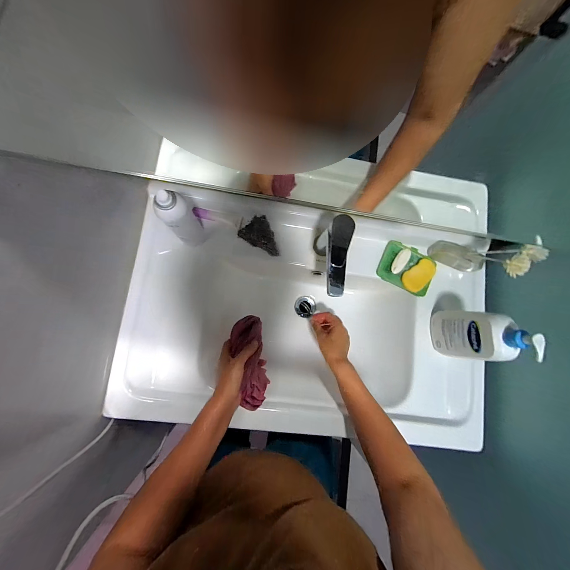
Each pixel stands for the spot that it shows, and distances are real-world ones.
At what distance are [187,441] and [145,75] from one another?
639mm

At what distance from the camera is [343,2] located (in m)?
0.468

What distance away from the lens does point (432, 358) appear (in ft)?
1.857

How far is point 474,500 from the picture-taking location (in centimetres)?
51.0

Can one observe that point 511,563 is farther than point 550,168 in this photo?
No

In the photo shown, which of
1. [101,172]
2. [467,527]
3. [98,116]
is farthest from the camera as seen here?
[467,527]

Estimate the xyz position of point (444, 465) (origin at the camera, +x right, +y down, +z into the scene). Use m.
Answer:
(0.371, 0.421, 0.570)

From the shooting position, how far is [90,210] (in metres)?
0.427

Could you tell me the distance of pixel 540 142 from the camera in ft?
1.843

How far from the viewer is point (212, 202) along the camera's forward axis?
1.811 ft

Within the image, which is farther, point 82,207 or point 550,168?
point 550,168

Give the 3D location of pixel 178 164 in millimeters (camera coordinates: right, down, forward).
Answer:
(-236, -267, 541)

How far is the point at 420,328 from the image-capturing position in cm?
58.5

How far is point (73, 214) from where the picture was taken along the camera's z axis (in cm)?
39.4

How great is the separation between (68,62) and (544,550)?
3.309 feet

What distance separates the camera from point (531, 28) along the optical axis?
23.64 inches

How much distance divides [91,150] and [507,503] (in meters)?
0.970

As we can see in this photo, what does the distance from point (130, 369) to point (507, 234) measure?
889mm

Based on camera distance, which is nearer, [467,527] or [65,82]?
[65,82]

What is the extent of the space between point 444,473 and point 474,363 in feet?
0.860

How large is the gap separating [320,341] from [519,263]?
0.401m

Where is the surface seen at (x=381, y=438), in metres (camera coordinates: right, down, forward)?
(0.157, 0.251, 0.400)

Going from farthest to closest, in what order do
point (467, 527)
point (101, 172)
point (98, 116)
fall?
point (467, 527), point (101, 172), point (98, 116)
